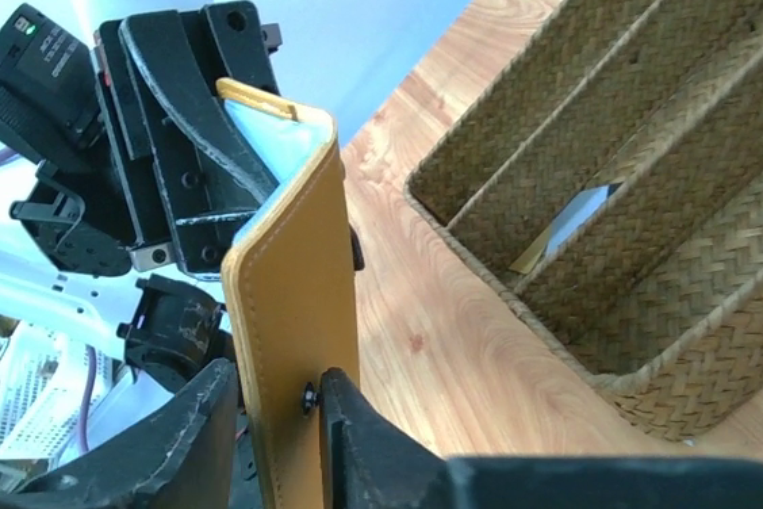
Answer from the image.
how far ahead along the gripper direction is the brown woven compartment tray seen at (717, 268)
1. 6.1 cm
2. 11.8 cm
2.
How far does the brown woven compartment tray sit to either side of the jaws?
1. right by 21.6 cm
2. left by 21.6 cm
1.
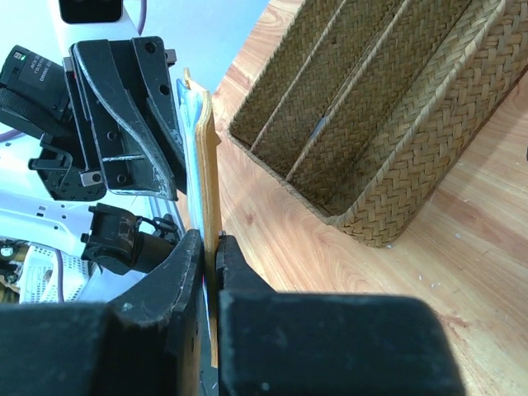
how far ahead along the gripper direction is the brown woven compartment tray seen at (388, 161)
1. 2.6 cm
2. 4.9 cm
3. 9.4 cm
3.
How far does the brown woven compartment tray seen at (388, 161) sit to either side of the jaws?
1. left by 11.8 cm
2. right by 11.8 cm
2.
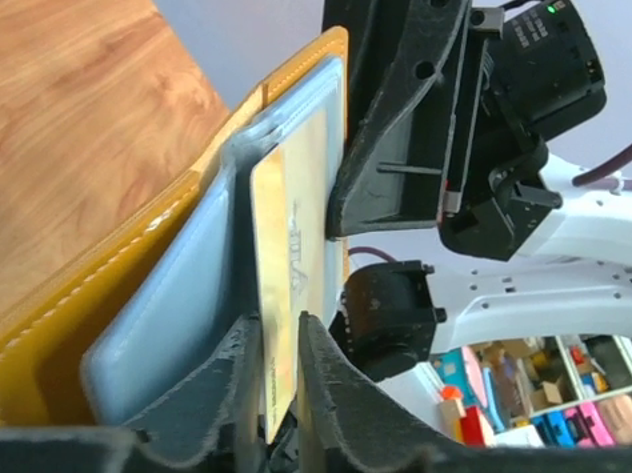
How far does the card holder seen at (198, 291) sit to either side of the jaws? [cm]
Left by 1.6 cm
